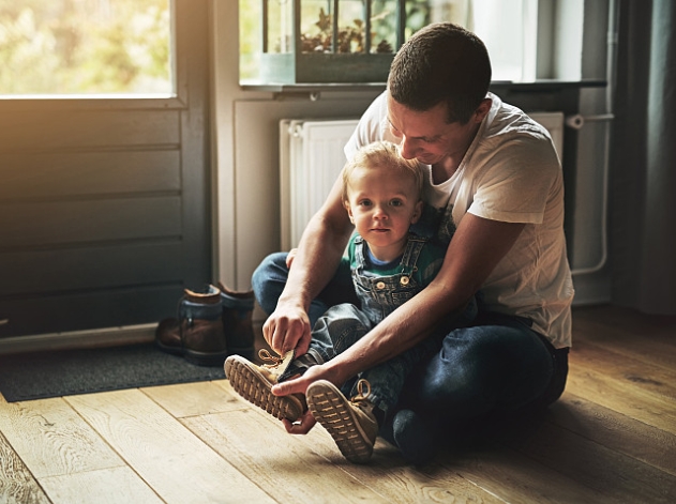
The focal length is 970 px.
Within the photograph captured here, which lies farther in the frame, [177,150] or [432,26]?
[177,150]

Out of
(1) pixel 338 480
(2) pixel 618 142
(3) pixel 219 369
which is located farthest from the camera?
(2) pixel 618 142

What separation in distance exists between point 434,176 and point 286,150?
2.79 feet

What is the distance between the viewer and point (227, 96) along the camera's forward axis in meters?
2.81

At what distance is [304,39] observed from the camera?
9.23ft

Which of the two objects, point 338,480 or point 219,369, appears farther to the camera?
point 219,369

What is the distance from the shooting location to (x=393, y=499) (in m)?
1.72

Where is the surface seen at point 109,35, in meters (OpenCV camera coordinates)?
(-0.63, -0.60, 2.68)

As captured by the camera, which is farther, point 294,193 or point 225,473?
point 294,193

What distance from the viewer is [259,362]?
262 cm

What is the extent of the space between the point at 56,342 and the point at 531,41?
1790 millimetres

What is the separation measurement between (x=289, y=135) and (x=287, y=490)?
1.34 meters

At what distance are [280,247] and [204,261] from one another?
23cm

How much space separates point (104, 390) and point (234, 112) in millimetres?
923

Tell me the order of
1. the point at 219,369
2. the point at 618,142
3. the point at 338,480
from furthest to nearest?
the point at 618,142 → the point at 219,369 → the point at 338,480

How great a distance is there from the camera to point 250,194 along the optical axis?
9.48 ft

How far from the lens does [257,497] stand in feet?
5.64

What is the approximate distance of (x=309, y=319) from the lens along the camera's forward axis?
202 centimetres

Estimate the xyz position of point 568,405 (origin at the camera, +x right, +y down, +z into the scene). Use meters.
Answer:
(0.53, 0.36, 2.25)

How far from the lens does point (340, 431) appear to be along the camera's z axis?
1.80 metres

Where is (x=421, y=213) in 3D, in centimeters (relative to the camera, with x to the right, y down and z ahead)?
(18, -8, 204)

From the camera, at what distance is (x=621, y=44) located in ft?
9.95

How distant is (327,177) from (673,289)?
3.70 ft
